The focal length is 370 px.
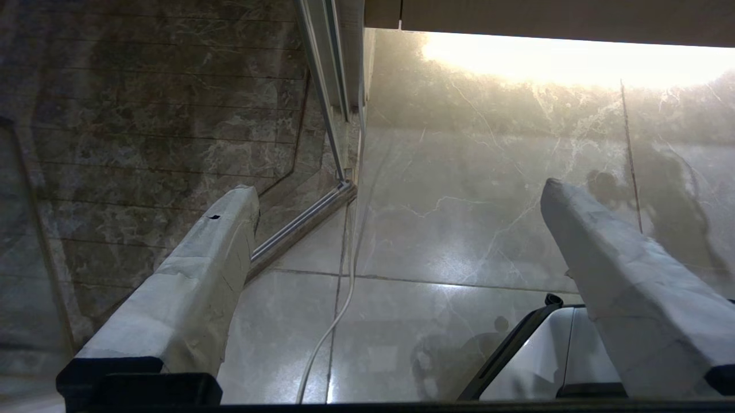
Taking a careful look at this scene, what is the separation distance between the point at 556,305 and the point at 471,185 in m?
0.332

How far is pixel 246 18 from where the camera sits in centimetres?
85.4

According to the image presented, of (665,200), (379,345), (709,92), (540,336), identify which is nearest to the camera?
(540,336)

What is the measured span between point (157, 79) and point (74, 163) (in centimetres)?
23.9

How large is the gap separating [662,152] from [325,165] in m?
0.690

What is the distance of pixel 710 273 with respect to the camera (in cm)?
68.2

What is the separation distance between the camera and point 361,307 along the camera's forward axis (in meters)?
0.674

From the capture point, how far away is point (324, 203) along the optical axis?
2.287 feet

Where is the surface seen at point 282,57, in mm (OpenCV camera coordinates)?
(-178, -348, 825)

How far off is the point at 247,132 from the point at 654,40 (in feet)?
2.345

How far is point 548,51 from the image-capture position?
83.3cm

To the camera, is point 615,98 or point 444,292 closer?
point 444,292

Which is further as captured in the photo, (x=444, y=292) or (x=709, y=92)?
(x=709, y=92)

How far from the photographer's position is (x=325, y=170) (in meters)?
0.715

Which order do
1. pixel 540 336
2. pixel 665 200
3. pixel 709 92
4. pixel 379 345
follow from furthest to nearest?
pixel 709 92
pixel 665 200
pixel 379 345
pixel 540 336

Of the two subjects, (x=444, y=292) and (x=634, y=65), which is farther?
(x=634, y=65)

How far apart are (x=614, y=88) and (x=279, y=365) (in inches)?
34.93

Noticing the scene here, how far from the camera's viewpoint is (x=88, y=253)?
69.3 centimetres

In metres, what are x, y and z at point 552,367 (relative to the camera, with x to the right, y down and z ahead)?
(0.220, 0.179, 0.431)

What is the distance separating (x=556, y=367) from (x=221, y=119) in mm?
728

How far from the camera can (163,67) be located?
2.683ft

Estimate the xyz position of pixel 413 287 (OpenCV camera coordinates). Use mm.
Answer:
(92, 135, 683)

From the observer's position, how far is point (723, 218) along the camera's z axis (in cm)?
71.2
